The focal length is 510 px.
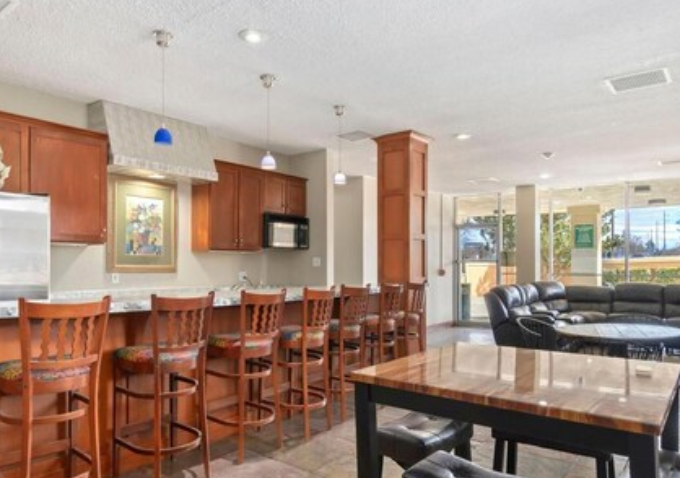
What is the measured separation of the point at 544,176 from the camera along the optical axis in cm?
841

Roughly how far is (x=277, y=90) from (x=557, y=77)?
2250 millimetres

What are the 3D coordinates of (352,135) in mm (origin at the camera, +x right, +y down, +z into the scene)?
(128, -1145, 5913)

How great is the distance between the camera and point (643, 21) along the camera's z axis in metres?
3.30

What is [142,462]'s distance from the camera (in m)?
3.00

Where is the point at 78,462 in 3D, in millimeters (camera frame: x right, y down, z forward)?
(-1442, 1235, 2679)

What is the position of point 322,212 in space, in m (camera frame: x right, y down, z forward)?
(-0.23, -0.33, 6.69)

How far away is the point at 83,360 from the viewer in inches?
89.8

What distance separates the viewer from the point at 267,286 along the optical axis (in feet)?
21.2

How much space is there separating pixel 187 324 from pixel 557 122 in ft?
14.4

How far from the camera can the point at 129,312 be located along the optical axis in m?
2.92

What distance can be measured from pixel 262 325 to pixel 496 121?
3.46m

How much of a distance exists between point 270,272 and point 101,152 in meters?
2.74

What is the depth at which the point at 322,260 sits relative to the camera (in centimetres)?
659

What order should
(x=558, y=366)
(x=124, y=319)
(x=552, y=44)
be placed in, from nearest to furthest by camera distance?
(x=558, y=366) < (x=124, y=319) < (x=552, y=44)

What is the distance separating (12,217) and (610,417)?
412cm

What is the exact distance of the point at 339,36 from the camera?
345 cm

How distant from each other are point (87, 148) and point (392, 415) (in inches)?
141

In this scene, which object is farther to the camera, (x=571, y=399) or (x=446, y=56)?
(x=446, y=56)

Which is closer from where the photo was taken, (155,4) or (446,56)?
(155,4)

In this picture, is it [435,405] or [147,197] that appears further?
[147,197]

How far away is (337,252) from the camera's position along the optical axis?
858 centimetres

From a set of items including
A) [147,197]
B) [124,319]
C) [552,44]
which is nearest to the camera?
[124,319]
